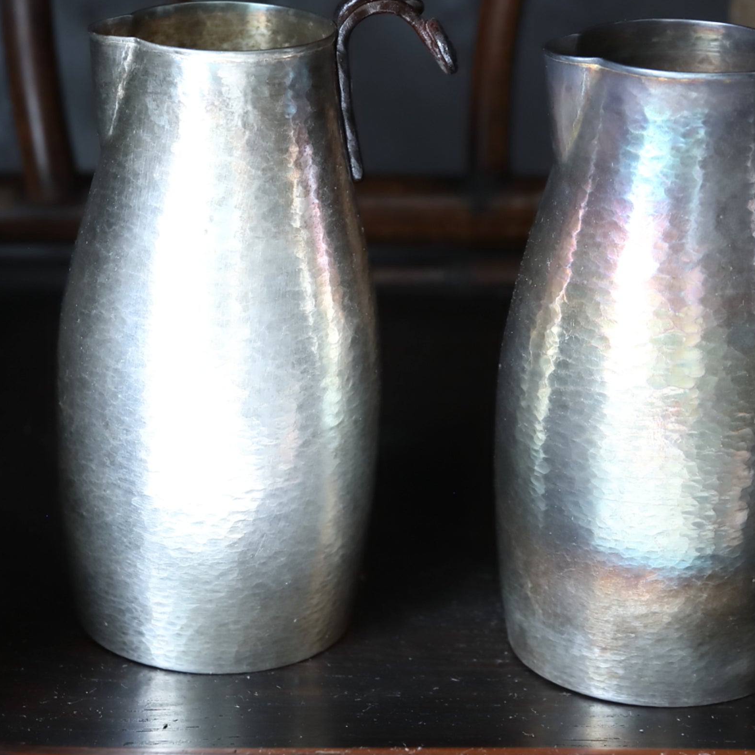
To pick up the hammered silver pitcher at (220,337), how wide is it across? In m, please. Leave out the unit. 0.090
The hammered silver pitcher at (220,337), length end to end? In m, please. Leave out the unit. 0.192
How long is the pitcher spout at (568,90), as best you can tell? In m, please. Leave out the unit. 0.036
how long is the thing, the pitcher rim at (215,51)
In m, please. Leave out the unit. 0.069
